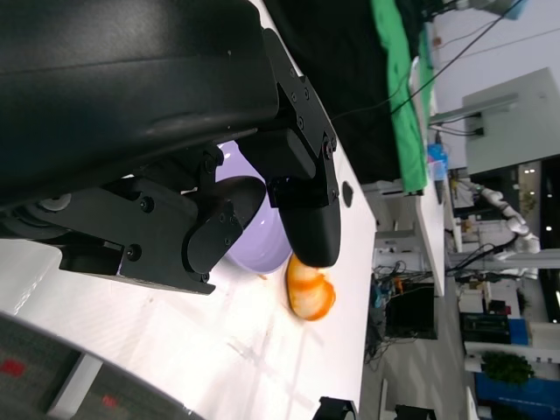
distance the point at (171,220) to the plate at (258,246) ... 13.5in
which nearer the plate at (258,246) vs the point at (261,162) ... the point at (261,162)
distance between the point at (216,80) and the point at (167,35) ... 0.5in
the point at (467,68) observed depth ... 81.4in
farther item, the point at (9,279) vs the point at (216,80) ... the point at (9,279)
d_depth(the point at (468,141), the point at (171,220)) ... 55.4in
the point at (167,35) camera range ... 2.5in
